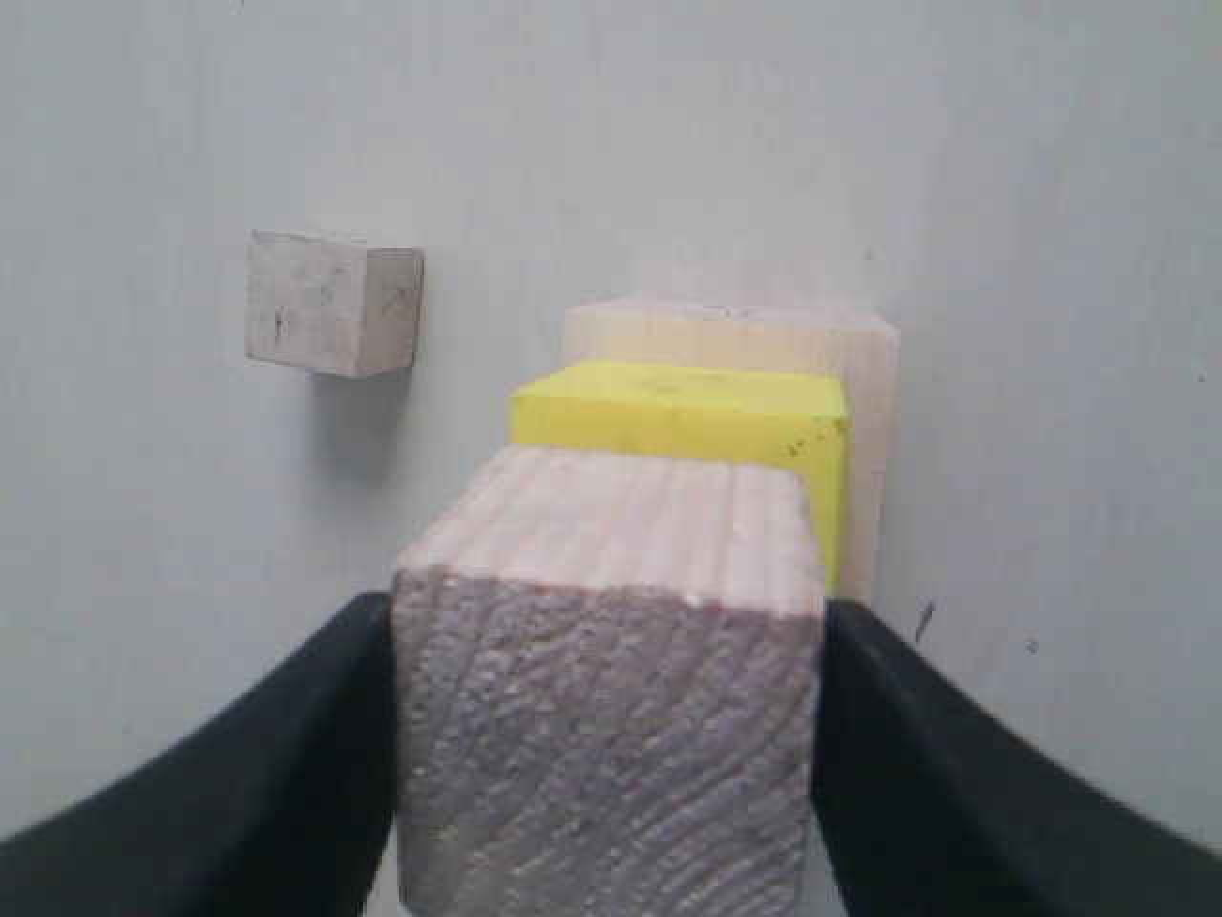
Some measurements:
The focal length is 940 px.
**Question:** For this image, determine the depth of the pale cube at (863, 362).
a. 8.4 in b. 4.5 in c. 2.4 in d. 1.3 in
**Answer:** a

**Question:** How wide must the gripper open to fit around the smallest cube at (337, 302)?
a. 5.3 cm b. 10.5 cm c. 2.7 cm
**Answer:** a

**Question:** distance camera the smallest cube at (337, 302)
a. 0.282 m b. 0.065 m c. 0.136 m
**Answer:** a

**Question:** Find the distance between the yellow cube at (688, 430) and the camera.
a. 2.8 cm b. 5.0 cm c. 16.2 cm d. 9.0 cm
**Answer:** c

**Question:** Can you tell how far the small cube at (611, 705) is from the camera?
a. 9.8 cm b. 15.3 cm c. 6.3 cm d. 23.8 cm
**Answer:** a

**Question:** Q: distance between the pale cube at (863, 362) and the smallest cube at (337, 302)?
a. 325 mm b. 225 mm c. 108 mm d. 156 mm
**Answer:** d

